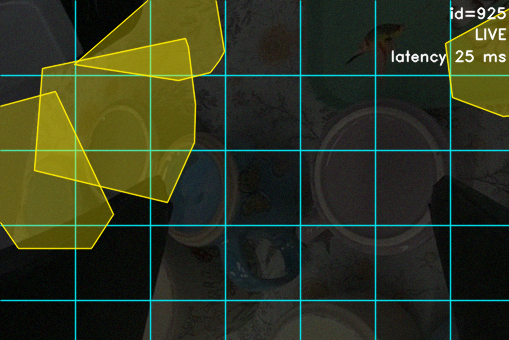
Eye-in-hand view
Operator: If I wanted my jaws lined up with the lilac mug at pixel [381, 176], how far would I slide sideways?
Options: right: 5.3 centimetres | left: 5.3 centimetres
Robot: right: 5.3 centimetres
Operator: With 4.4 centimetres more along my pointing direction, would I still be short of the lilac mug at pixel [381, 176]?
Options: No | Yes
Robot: Yes
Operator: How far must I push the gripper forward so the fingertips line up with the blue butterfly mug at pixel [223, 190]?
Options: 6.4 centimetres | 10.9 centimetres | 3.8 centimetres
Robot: 10.9 centimetres
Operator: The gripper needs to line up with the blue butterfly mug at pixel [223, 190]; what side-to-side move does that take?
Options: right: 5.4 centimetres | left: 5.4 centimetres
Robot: left: 5.4 centimetres
